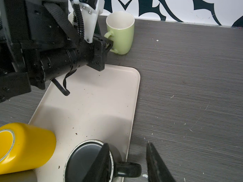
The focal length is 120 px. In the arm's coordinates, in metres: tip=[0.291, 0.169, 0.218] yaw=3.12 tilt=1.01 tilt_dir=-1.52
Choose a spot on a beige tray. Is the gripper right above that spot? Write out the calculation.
Beige tray: pixel (96, 102)
Spot straight below the gripper: (138, 153)
Gap right in the picture ≈ -0.114 m
Gap up in the picture ≈ 0.121 m
Picture right, in the arm's axes = (cos(yaw), sin(yaw)) = (cos(3.12), sin(3.12)) = (-1.000, 0.022)
Picture up, in the arm's axes = (-sin(yaw), cos(yaw)) = (-0.022, -1.000)
Move = gap right × picture right + gap up × picture up = -0.114 × (-1.000, 0.022) + 0.121 × (-0.022, -1.000) = (0.111, -0.124) m
New position = tip + move = (0.291, 0.169) + (0.111, -0.124) = (0.402, 0.045) m
Distance to move = √(0.111² + (-0.124)²) = 0.166 m
Lined up (within 0.02 m)? 0.166 ≥ 0.02, so no
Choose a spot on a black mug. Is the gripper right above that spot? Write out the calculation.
Black mug: pixel (87, 162)
Spot straight below the gripper: (138, 153)
Gap right in the picture ≈ -0.078 m
Gap up in the picture ≈ -0.013 m
Picture right, in the arm's axes = (cos(yaw), sin(yaw)) = (cos(3.12), sin(3.12)) = (-1.000, 0.022)
Picture up, in the arm's axes = (-sin(yaw), cos(yaw)) = (-0.022, -1.000)
Move = gap right × picture right + gap up × picture up = -0.078 × (-1.000, 0.022) + (-0.013) × (-0.022, -1.000) = (0.078, 0.011) m
New position = tip + move = (0.291, 0.169) + (0.078, 0.011) = (0.369, 0.180) m
Distance to move = √(0.078² + 0.011²) = 0.079 m
Lined up (within 0.02 m)? 0.079 ≥ 0.02, so no
